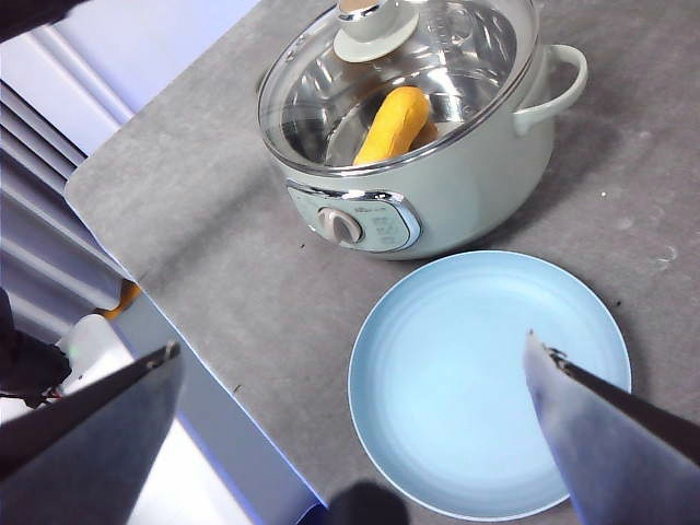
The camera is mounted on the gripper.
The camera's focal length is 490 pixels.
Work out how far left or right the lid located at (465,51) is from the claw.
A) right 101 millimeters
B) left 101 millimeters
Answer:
A)
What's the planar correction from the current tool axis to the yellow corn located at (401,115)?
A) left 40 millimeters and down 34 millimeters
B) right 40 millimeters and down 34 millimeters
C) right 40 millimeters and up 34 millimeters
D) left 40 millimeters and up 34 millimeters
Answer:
C)
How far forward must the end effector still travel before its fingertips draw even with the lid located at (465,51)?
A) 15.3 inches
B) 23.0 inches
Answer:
A)
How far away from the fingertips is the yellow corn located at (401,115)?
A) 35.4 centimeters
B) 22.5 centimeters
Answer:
A)
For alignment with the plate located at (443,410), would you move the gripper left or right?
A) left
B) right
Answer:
B)
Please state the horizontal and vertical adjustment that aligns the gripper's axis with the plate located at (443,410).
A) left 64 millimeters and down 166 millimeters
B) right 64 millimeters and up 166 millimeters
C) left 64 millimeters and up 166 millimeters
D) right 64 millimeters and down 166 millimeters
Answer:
D)
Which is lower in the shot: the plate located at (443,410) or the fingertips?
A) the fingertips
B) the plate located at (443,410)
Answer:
B)
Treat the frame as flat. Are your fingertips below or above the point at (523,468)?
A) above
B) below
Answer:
A)
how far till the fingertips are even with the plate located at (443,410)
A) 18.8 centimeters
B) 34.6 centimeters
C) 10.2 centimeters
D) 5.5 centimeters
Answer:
A)
